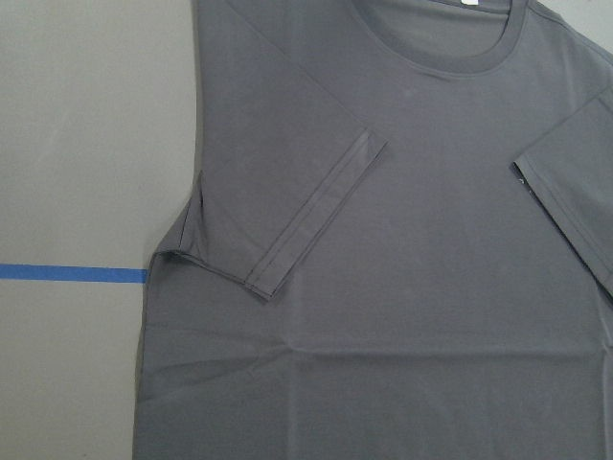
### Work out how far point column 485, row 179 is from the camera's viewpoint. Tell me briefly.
Approximately 410 mm.

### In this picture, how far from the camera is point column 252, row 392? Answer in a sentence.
It's about 323 mm away.

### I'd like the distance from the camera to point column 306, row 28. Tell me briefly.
Roughly 397 mm from the viewpoint.

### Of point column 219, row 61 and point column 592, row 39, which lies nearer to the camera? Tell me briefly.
Should be point column 219, row 61.

